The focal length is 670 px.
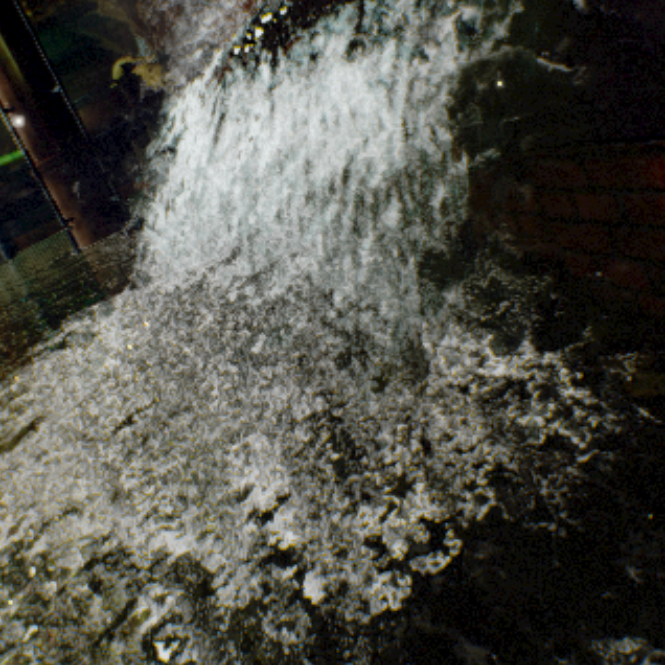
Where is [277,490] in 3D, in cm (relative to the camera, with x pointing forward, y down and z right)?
(901, 198, -76)

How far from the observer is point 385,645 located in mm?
6141

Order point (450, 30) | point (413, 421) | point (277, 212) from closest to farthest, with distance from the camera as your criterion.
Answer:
point (450, 30), point (413, 421), point (277, 212)

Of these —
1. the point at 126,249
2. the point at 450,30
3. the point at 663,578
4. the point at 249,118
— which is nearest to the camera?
the point at 450,30

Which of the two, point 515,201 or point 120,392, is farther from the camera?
point 120,392

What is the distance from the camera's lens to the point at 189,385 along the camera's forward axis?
41.8 ft

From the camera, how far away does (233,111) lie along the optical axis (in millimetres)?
4363

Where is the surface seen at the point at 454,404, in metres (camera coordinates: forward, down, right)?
(4.27, 0.40, 0.71)

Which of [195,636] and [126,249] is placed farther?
[126,249]

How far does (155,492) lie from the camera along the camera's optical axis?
11.3 meters

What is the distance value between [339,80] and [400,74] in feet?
1.87

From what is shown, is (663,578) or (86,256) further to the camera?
(86,256)

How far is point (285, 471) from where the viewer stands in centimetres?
921

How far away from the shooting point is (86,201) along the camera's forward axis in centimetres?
1133

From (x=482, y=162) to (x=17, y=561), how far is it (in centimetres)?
1172

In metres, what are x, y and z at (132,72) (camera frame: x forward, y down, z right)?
(16.32, -6.84, -5.24)

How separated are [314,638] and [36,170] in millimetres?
8539

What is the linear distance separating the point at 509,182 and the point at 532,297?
20.3 inches

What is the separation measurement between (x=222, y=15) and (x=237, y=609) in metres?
11.1

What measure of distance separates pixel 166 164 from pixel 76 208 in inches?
100

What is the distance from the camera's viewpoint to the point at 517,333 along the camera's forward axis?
3108mm

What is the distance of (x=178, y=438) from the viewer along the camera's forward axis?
12559 millimetres

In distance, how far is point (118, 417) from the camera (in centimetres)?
1538
